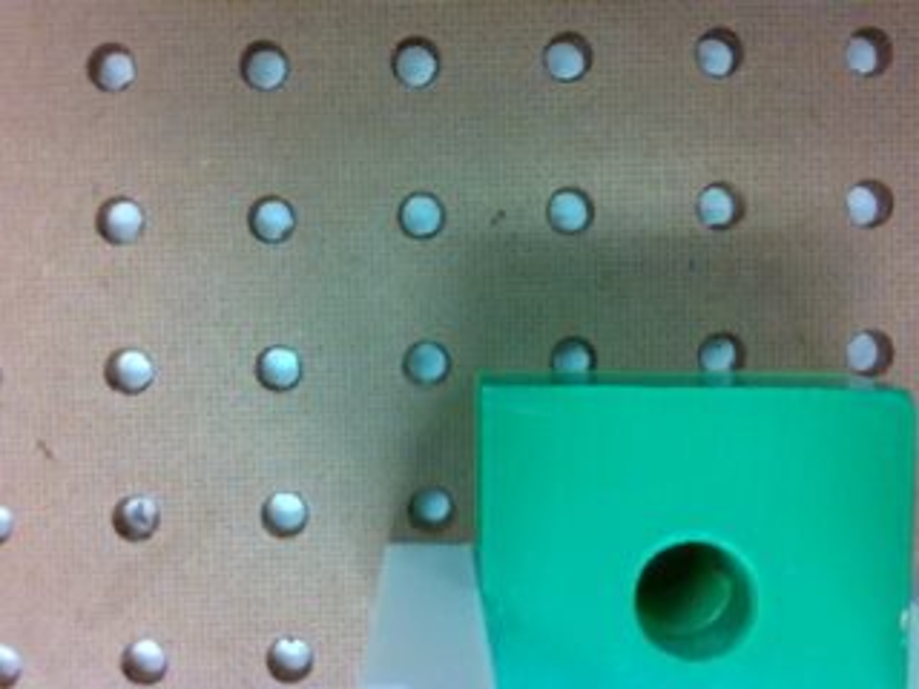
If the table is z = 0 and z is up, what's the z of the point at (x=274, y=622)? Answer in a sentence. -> Its height is 0.0 inches.
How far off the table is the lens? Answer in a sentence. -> It's 5.8 inches up.
